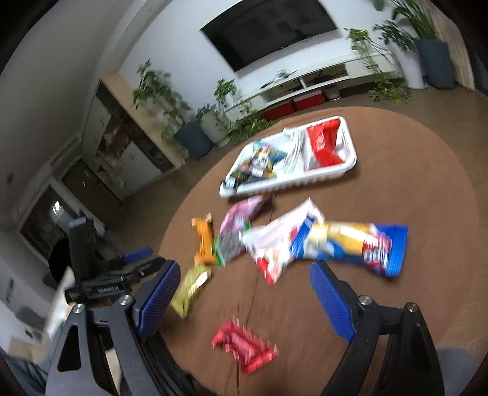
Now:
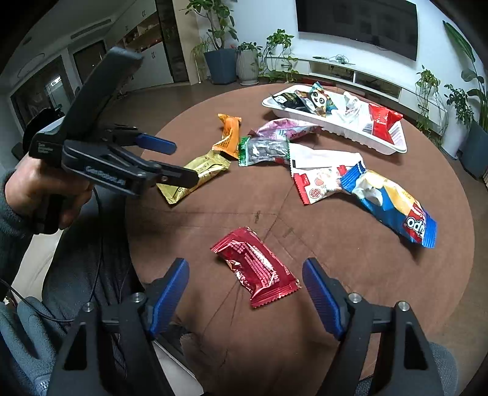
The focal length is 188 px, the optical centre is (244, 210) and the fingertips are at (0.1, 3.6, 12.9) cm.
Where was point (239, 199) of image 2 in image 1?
[224, 298]
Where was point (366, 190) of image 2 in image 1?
[316, 246]
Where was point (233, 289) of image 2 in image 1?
[234, 364]
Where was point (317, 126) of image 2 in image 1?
[266, 195]
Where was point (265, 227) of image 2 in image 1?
[245, 314]
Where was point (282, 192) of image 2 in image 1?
[252, 280]
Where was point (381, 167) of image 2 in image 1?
[337, 198]
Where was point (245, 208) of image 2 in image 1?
[229, 304]
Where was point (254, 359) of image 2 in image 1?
out of view
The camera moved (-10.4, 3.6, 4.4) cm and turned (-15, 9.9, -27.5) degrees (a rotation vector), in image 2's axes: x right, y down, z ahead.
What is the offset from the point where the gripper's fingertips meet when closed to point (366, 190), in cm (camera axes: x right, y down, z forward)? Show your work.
In image 1: (316, 246)
Lens distortion: too large to triangulate
Depth ≈ 17.4 cm
Right of the camera ≈ 13.4 cm
Down from the camera ≈ -2.2 cm
Offset = (right, down, depth) - fingertips = (13.4, -2.2, 17.4) - (0.1, 3.6, 12.9) = (13.3, -5.8, 4.5) cm
Would closing now pinch that exact spot? no
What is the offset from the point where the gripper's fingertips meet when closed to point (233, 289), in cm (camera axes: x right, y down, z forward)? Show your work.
In image 1: (234, 364)
Lens distortion: too large to triangulate
Depth ≈ 14.8 cm
Right of the camera ≈ -0.9 cm
Down from the camera ≈ 6.7 cm
Offset = (right, down, depth) - fingertips = (-0.9, 6.7, 14.8) - (0.1, 3.6, 12.9) = (-1.0, 3.1, 1.9) cm
Would closing now pinch that exact spot? no
